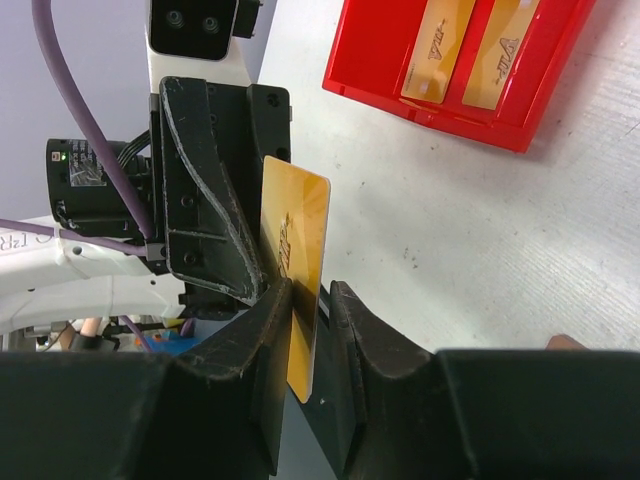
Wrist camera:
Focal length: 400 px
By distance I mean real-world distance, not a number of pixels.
1. Now find how far the spot at pixel (208,94) is from the spot at pixel (494,336).
261 millimetres.
2. Guess how far the spot at pixel (494,336) is from the lens.
299 millimetres.
3. How big is the depth gap between the spot at pixel (397,150) and the spot at pixel (208,76)?
173 millimetres.
